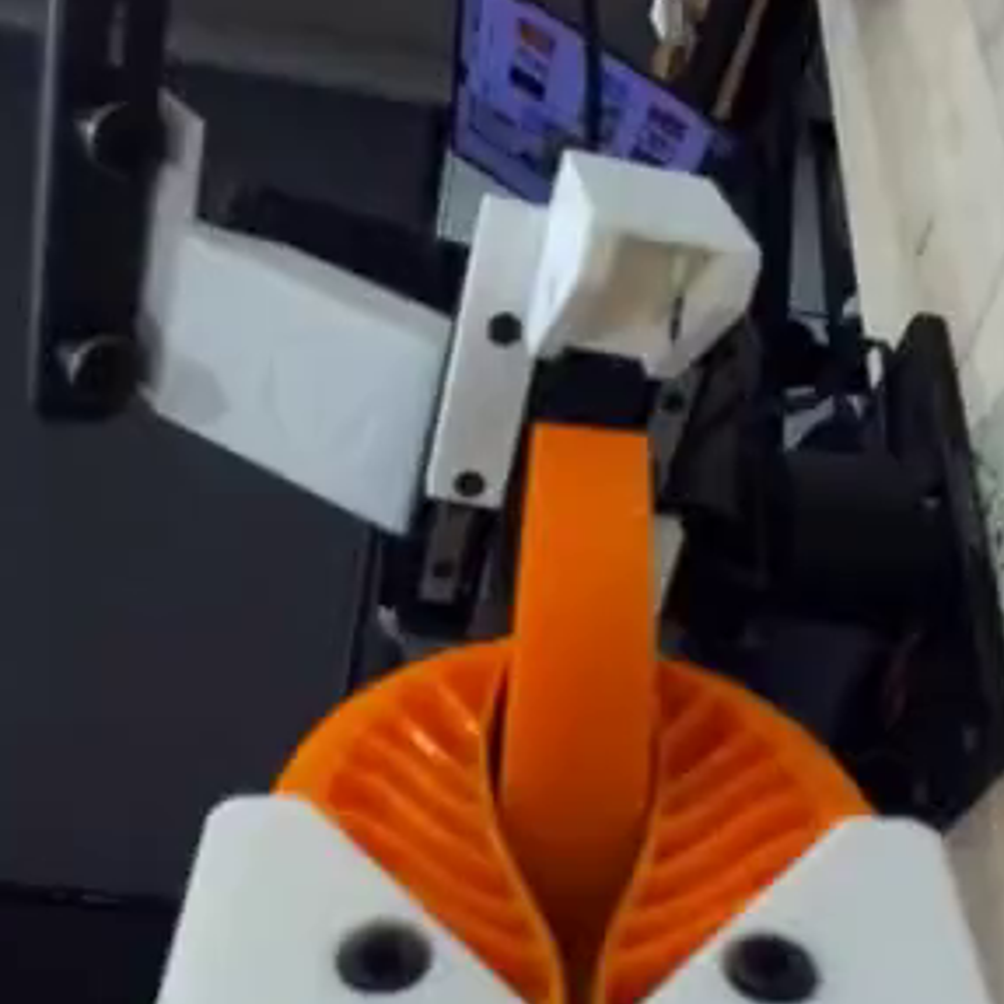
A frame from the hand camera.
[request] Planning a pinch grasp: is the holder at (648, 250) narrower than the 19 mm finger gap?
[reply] no
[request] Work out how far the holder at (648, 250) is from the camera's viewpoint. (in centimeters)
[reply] 25.3 cm
